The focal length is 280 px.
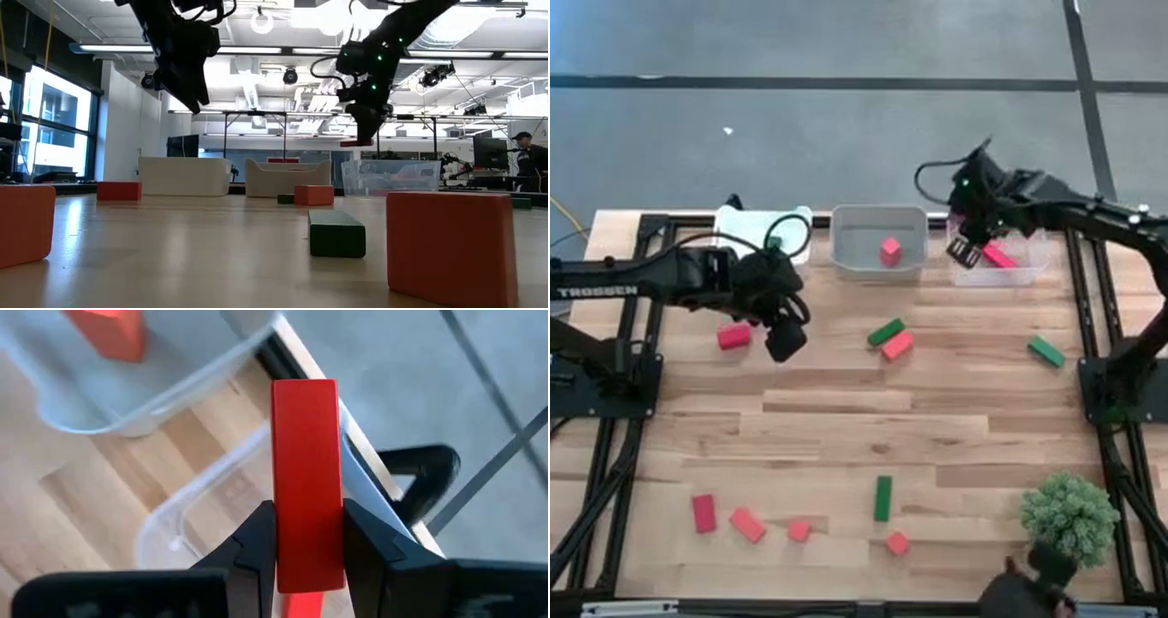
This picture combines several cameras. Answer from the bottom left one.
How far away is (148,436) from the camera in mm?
213

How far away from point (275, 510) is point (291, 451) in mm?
21

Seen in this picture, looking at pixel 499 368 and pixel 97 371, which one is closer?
pixel 97 371

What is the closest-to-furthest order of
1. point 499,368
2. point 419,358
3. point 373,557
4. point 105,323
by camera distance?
point 373,557
point 105,323
point 419,358
point 499,368

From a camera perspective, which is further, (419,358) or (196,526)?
(419,358)

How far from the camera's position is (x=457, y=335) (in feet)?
4.610

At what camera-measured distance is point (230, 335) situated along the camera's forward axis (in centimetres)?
22.5

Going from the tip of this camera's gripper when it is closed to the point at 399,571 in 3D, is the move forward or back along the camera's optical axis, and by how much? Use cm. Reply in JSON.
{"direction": "back", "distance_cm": 5.4}

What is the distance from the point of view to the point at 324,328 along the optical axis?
1.181m

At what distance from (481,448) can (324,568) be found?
5.532 ft

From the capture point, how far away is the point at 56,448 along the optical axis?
0.640 feet

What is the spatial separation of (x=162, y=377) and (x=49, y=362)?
7.7 cm

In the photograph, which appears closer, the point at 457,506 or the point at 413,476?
the point at 413,476

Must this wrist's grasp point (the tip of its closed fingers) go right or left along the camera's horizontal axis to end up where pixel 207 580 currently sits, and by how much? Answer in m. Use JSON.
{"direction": "left", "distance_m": 0.020}

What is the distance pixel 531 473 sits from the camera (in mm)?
1539

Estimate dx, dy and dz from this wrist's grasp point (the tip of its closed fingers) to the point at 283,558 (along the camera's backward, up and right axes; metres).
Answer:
(0.016, -0.013, -0.009)

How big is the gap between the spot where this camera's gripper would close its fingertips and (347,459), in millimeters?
101

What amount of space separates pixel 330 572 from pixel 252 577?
0.045 meters

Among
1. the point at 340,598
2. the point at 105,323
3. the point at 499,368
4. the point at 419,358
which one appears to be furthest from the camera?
the point at 499,368

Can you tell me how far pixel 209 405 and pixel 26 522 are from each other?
150 millimetres

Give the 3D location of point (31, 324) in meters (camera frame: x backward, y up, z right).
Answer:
(-0.195, 0.100, -0.175)

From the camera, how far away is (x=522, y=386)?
1529mm

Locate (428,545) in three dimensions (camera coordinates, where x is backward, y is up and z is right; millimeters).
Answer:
(-270, -78, 148)

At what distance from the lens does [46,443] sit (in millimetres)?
194

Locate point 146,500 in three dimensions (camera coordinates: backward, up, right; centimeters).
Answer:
(-21.0, -2.7, -10.0)

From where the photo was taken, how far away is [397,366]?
4.209ft

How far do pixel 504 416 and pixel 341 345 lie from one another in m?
1.021
